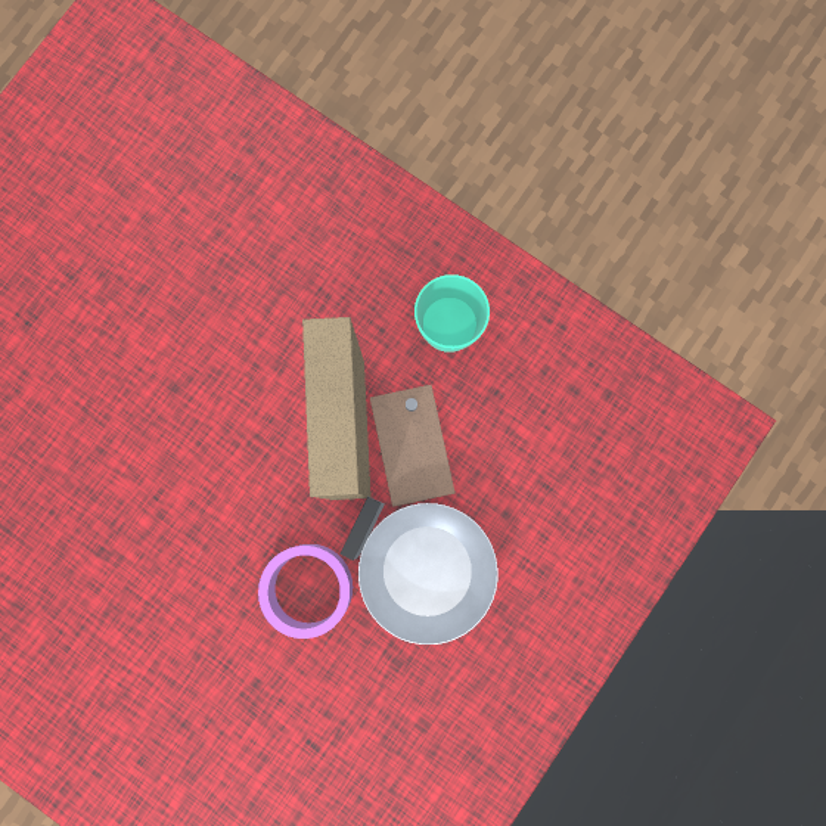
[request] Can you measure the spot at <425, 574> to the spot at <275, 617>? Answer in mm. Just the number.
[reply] 169
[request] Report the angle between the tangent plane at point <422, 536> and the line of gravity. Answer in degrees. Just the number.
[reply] 90
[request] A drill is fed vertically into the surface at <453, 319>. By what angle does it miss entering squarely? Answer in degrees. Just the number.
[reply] 0
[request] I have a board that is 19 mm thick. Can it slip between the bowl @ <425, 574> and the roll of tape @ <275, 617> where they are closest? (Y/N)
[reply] N
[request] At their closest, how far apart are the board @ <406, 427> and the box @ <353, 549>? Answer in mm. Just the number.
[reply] 8
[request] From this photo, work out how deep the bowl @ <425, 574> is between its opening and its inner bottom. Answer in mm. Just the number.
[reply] 34
